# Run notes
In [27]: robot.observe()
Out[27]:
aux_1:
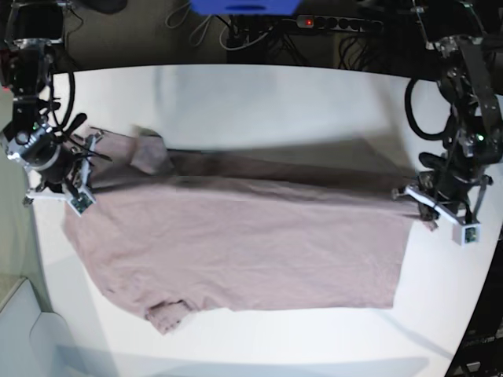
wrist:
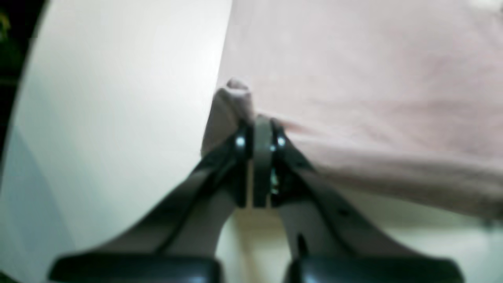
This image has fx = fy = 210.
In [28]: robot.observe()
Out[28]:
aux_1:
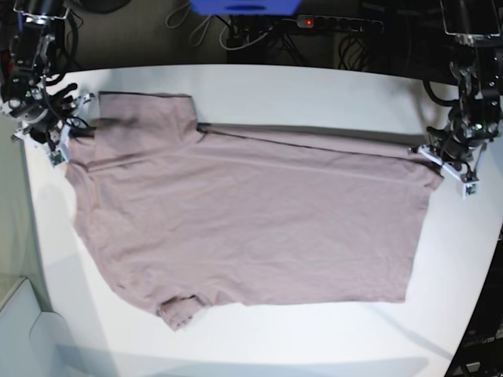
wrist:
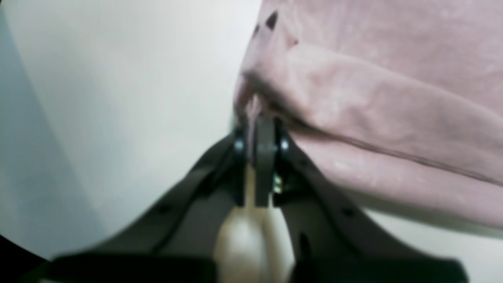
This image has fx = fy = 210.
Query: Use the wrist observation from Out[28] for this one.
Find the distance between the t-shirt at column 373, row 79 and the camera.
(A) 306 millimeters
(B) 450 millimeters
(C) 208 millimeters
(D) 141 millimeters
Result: (D) 141 millimeters
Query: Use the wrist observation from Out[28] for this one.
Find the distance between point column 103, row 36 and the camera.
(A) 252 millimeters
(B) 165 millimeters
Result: (B) 165 millimeters
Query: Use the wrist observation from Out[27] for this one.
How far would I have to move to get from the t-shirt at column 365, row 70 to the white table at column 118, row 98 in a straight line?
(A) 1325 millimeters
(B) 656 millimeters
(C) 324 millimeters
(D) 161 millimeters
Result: (C) 324 millimeters
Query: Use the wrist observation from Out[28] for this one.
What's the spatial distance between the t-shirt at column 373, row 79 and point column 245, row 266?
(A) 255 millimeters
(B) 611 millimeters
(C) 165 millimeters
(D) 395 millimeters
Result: (C) 165 millimeters
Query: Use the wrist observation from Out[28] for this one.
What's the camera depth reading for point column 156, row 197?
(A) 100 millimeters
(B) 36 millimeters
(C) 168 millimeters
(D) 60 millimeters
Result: (C) 168 millimeters
